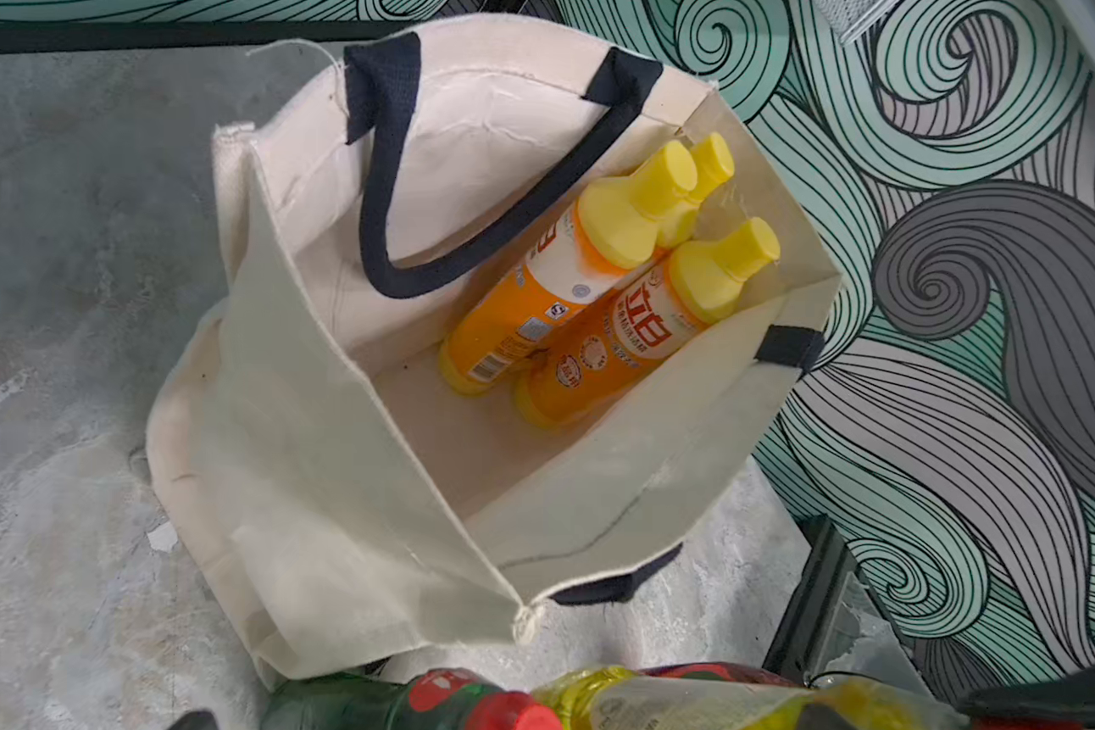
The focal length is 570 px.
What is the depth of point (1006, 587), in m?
0.646
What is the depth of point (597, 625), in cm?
47.1
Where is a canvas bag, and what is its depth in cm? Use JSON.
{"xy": [383, 521], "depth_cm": 16.7}
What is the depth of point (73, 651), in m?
0.285
